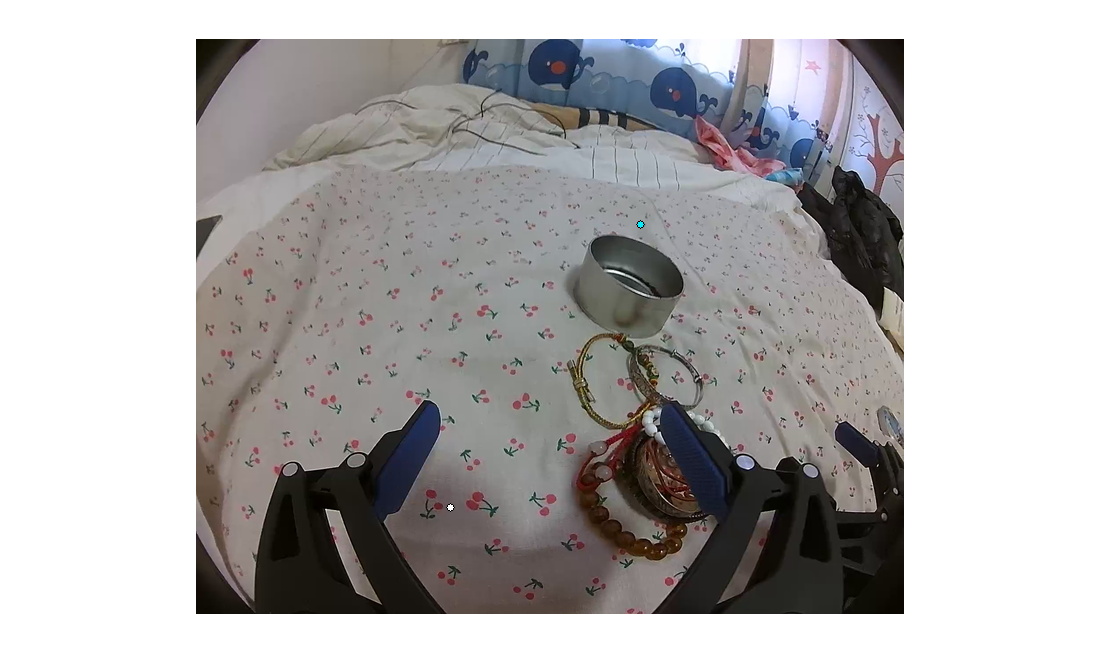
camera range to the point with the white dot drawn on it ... 4.9 inches
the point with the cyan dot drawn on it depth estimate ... 15.2 inches
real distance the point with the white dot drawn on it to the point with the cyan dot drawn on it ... 16.6 inches
